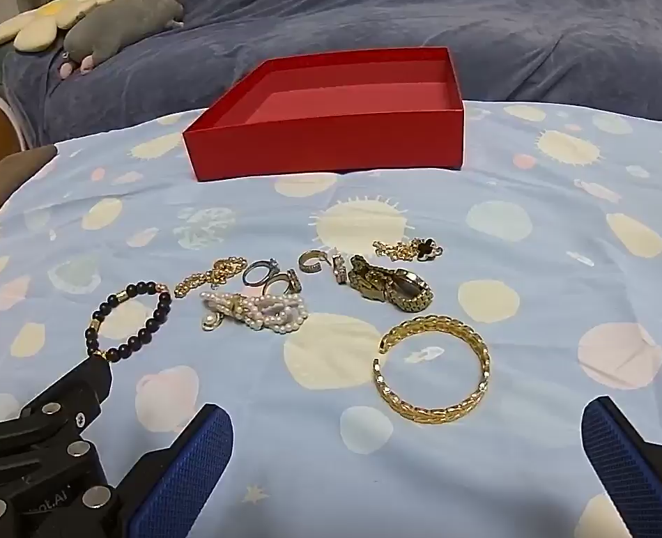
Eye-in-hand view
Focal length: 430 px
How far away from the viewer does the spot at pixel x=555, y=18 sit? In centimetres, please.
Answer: Approximately 82 cm.
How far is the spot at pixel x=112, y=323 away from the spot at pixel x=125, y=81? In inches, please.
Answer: Approximately 38 in.
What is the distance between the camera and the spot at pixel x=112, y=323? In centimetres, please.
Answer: Approximately 26 cm.
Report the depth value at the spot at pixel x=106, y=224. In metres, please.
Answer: Approximately 0.35 m.
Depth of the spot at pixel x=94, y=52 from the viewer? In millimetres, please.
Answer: Approximately 1011 mm.
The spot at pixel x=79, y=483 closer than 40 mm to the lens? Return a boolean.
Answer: False
